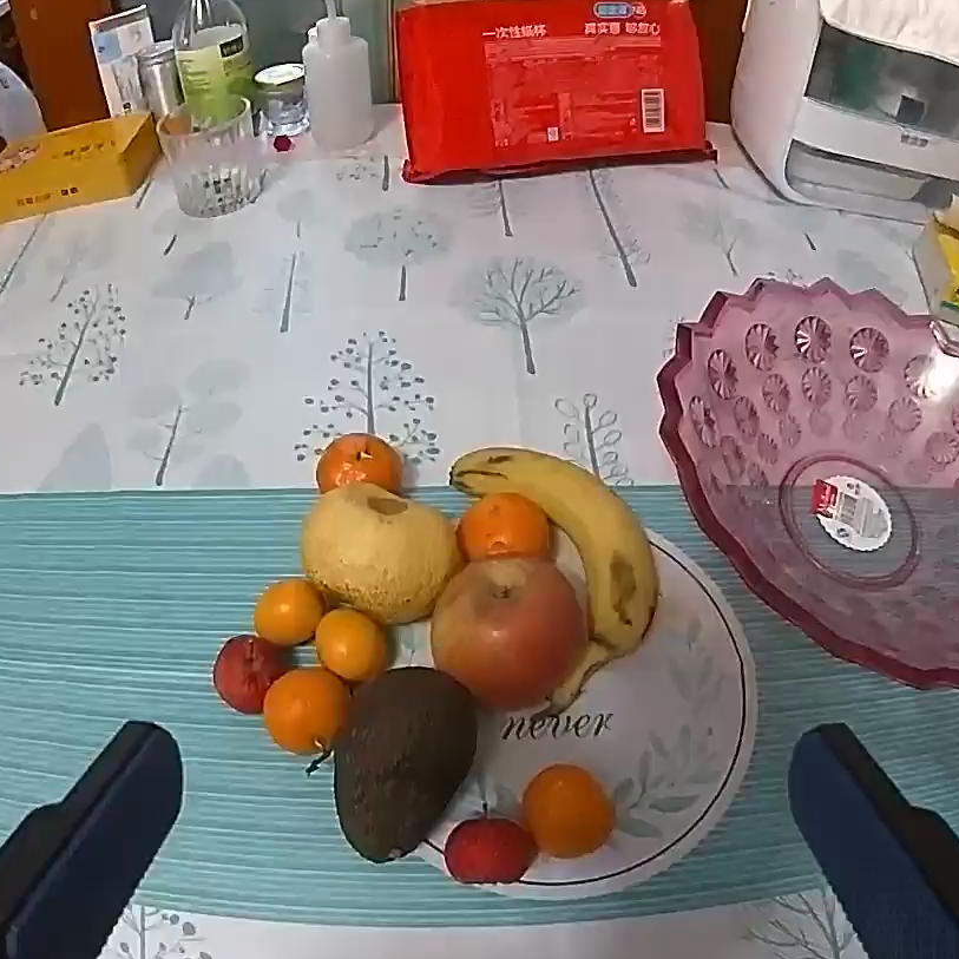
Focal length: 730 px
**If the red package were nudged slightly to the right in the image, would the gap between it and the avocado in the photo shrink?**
no

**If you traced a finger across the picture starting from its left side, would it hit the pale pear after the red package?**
no

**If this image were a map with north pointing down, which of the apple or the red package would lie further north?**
the apple

